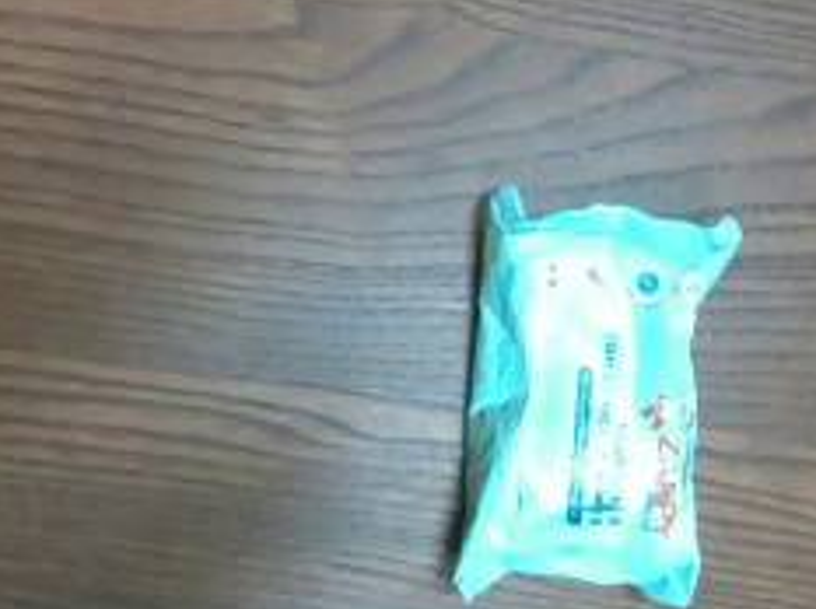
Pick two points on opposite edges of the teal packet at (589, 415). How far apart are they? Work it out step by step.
Physical span ≈ 11.6 cm
Edge pixels: (570, 574), (616, 206)
Span in pixels = sqrt((616 - 570)^2 + (574 - 206)^2) = 371 px
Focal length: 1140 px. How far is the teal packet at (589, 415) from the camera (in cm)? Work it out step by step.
Distance = focal length * physical span / span in pixels = 1140 * 11.6 / 371 = 35.6 cm
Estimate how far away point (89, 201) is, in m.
0.36
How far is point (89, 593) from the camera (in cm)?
36.5
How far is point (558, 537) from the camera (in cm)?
35.6
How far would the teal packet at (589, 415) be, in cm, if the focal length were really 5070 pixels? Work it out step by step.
Distance = focal length * physical span / span in pixels = 5070 * 11.6 / 371 = 158.5 cm
